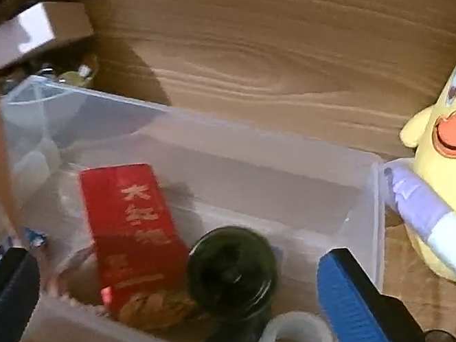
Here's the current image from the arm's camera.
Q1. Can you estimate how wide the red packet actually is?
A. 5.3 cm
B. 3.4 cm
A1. A.

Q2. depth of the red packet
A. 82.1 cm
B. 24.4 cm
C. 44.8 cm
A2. B.

